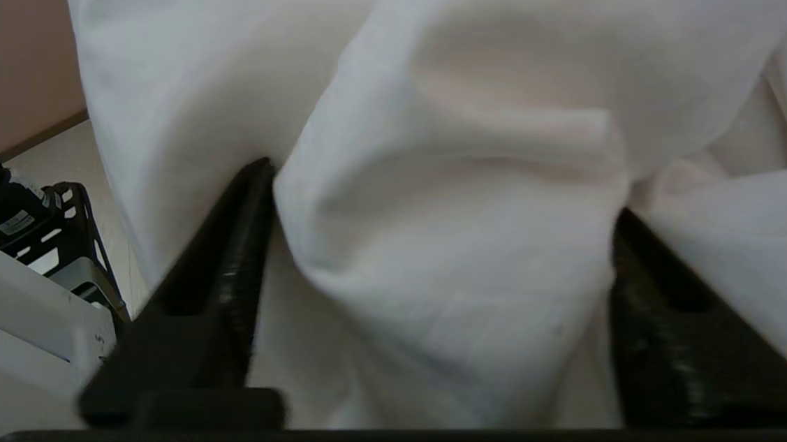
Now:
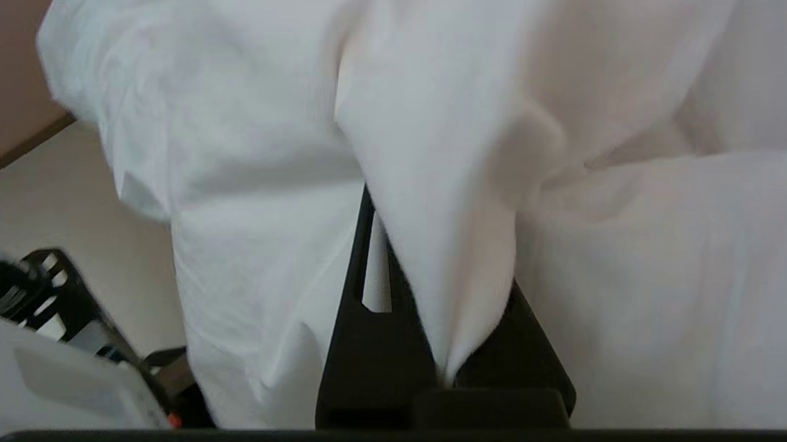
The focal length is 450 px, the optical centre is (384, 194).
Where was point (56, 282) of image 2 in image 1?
[66, 214]
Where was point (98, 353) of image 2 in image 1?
[75, 289]
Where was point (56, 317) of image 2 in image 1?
[55, 249]
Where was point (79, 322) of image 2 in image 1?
[71, 256]
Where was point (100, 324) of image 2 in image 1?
[91, 261]
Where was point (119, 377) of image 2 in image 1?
[82, 314]
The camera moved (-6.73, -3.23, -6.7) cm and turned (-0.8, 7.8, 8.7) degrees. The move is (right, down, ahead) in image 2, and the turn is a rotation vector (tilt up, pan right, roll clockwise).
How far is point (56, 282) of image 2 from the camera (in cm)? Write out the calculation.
Match in image 1: (66, 214)
Lens distortion: small
Without the rotation = (66, 214) rotated by (0.8, -7.8, -8.7) degrees = (-28, 268)
Disparity in x = -28 − 56 = -84 px
Pixels from centre = -28 − 384 = -412 px
Depth = (focal length × move right − pixels from centre × move ahead) / disparity = (450 × (-6.73) − (-412) × (-6.7)) / (-84) = (-3028.5 − 2760.4) / (-84) = -5788.9 / (-84) = 68.9 cm
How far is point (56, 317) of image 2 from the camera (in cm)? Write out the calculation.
Match in image 1: (55, 249)
Lens distortion: small
Without the rotation = (55, 249) rotated by (0.8, -7.8, -8.7) degrees = (-35, 309)
Disparity in x = -35 − 56 = -91 px
Pixels from centre = -35 − 384 = -419 px
Depth = (focal length × move right − pixels from centre × move ahead) / disparity = (450 × (-6.73) − (-419) × (-6.7)) / (-91) = (-3028.5 − 2807.3) / (-91) = -5835.8 / (-91) = 64.1 cm
